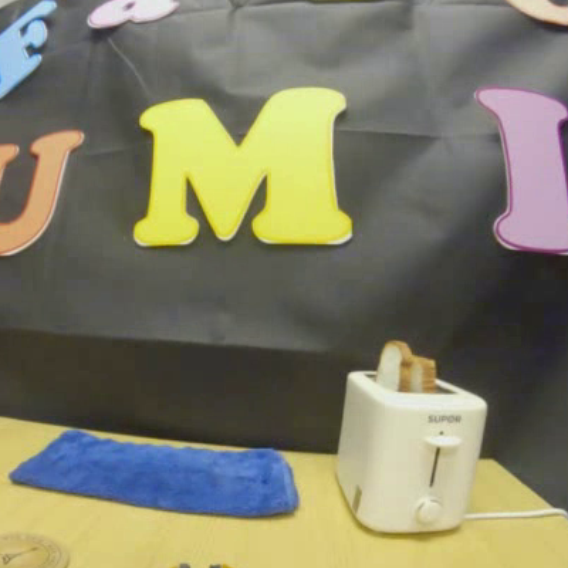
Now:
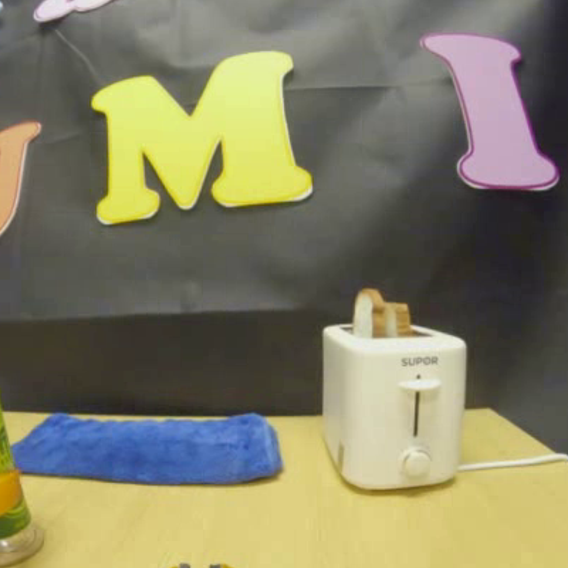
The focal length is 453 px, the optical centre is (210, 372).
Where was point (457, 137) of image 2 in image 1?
[498, 195]
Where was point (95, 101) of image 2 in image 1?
[143, 118]
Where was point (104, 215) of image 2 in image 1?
[141, 236]
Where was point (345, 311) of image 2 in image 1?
[371, 359]
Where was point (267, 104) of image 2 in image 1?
[317, 143]
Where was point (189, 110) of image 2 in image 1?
[238, 139]
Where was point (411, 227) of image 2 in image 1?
[442, 280]
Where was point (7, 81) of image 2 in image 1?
[54, 85]
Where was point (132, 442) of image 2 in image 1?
[153, 467]
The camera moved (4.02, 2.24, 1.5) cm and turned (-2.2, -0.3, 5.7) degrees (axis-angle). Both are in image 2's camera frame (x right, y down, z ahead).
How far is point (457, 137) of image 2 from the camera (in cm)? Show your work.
Same point in image 1: (498, 195)
Lens distortion: too large to triangulate
Estimated depth ≈ 47.8 cm
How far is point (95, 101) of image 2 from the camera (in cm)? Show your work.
Same point in image 1: (143, 118)
Lens distortion: too large to triangulate
Estimated depth ≈ 68.9 cm
